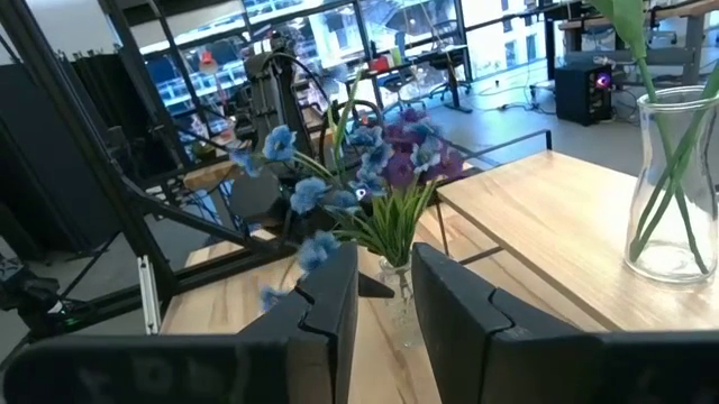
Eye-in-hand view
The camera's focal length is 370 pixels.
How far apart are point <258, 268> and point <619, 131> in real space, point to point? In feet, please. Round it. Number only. 10
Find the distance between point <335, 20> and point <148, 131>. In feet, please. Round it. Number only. 10
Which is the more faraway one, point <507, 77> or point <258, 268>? point <507, 77>
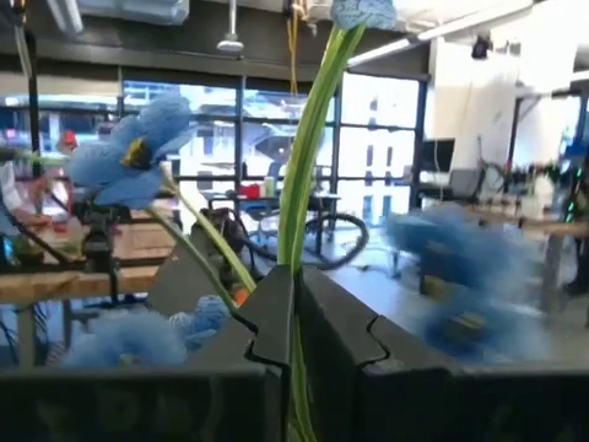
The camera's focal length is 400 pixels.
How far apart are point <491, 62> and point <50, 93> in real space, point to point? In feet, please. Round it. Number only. 17
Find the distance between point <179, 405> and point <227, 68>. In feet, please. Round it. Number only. 17
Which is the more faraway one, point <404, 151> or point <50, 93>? point <404, 151>
